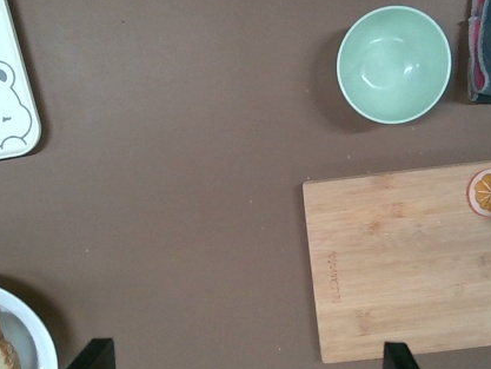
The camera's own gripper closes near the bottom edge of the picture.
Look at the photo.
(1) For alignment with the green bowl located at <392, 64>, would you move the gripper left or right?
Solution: For the green bowl located at <392, 64>, it's right.
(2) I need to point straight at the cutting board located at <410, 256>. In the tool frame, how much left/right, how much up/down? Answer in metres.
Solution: The gripper should go 0.170m right and 0.070m down.
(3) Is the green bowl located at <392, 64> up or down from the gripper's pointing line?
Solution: It's up in the gripper's frame.
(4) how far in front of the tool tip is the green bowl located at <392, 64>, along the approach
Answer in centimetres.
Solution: Approx. 37.0cm.
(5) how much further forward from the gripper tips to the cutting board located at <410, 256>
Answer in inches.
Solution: 15.2in in the pointing direction.
